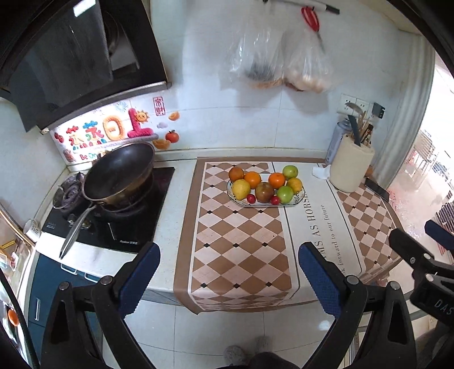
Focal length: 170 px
Input: One statement says the wok is right of the image centre; another says it is left. Which should be rejected, the first or the second?
Output: The first.
Input: Which way, rightward or leftward in the camera's view, must the wok be slid to knock into the lemon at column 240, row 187?
Output: Rightward.
Input: To keep a napkin apart from the plate at column 297, row 199, which side of the photo, right or left, should it be placed on?
Output: Left.
